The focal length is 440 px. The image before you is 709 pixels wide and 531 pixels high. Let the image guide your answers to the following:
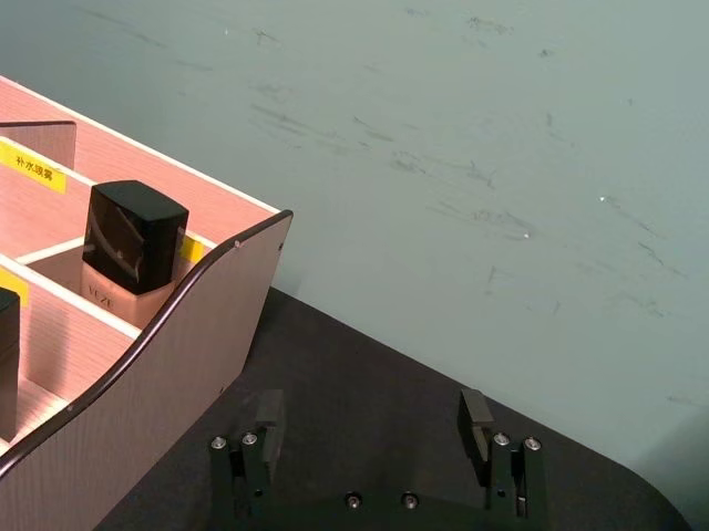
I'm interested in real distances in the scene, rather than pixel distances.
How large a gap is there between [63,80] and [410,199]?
387 millimetres

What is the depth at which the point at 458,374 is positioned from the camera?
0.436m

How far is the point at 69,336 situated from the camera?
19.4 centimetres

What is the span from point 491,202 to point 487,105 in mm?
79

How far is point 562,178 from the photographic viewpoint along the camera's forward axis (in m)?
0.347

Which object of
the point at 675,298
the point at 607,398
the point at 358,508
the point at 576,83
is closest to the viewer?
the point at 358,508

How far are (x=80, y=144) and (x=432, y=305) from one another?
1.034ft

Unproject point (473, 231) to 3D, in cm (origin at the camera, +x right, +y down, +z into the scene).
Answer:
(10.7, -3.0, 38.3)

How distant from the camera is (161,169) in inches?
11.18

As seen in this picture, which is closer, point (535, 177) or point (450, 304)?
point (535, 177)

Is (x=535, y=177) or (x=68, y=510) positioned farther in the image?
(x=535, y=177)

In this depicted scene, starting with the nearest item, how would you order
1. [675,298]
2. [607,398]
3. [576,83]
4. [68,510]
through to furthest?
[68,510]
[576,83]
[675,298]
[607,398]

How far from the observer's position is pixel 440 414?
36.6 centimetres

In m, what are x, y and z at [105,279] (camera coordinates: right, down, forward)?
(-0.116, 0.006, 0.205)

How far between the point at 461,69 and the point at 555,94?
74 millimetres

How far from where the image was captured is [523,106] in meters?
0.338

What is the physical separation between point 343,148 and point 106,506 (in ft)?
1.009

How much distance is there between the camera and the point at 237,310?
259mm

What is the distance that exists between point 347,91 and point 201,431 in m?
0.289

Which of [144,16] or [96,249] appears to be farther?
[144,16]

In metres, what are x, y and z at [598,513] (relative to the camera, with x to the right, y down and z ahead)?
(0.196, 0.197, 0.342)

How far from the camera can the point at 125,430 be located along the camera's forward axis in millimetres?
191

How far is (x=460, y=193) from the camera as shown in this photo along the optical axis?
37.5 centimetres
